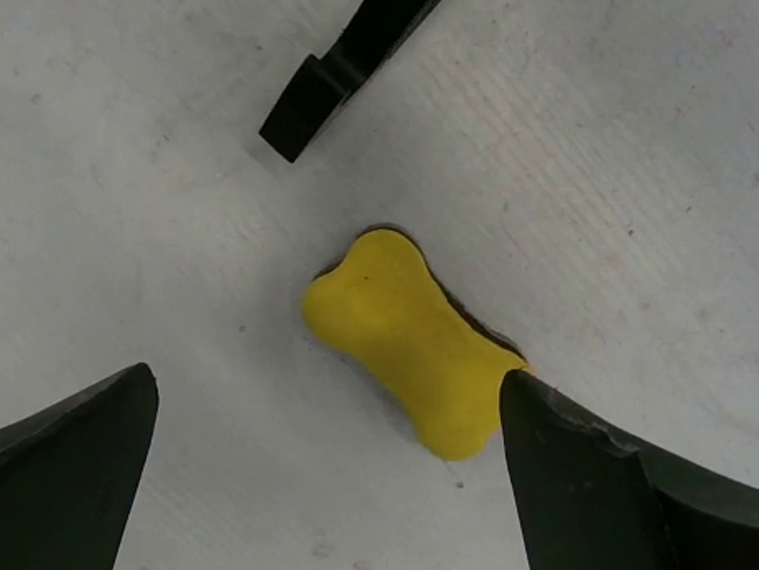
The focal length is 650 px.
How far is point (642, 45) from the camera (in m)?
0.181
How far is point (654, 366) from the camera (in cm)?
20.3
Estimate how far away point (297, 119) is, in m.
0.167
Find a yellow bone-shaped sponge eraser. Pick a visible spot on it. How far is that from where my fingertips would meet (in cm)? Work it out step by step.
Where the fingertips would meet: at (325, 384), depth: about 14.9 cm
Yellow bone-shaped sponge eraser: at (379, 307), depth: about 18.9 cm
Forward = object depth - fingertip depth = 18.9 - 14.9 = 4.0 cm
Right of the fingertips: about 1.4 cm
Down from the fingertips: about -1.8 cm
Straight-line distance = sqrt(forward^2 + right^2 + down^2) = sqrt(4.0^2 + 1.4^2 + (-1.8)^2) = 4.6 cm
